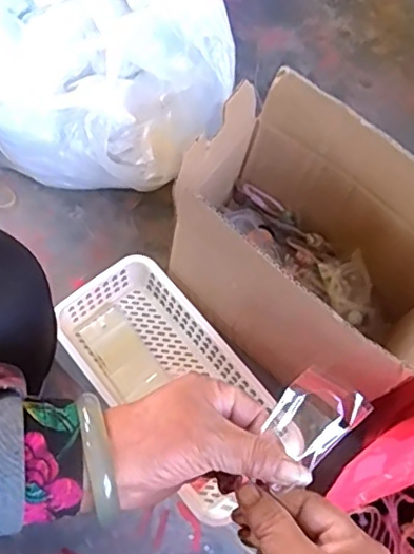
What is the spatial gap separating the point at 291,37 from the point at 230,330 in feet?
1.42

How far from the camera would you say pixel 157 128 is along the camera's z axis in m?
0.62

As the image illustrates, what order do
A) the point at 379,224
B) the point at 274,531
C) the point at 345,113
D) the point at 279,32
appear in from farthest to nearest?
the point at 279,32 → the point at 379,224 → the point at 345,113 → the point at 274,531

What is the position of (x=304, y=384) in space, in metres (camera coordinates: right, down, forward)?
(0.053, 0.061, 0.352)

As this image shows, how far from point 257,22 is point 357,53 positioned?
0.14 meters

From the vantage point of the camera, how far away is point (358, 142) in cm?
53.7

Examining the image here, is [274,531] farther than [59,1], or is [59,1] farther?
[59,1]

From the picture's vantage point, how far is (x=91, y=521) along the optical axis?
0.74 metres

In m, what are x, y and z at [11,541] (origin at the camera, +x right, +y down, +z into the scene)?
(-0.244, 0.329, 0.721)

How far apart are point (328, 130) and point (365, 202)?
0.08 m

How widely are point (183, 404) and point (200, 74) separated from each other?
18.60 inches

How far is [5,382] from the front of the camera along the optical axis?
0.33 m

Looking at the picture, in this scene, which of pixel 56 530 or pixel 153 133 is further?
pixel 56 530

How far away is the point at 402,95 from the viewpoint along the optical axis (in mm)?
835

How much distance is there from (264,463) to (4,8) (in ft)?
1.85

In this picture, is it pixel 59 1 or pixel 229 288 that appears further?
pixel 59 1

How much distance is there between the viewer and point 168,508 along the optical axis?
766 mm

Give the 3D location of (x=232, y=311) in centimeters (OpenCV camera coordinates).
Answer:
(2.2, 3.5, 60.2)

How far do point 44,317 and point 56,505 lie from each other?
17.1 centimetres

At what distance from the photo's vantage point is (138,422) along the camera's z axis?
1.079 ft

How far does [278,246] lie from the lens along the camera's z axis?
0.67 metres

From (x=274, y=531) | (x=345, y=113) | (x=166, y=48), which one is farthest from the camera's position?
(x=166, y=48)

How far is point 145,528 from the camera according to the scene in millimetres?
754
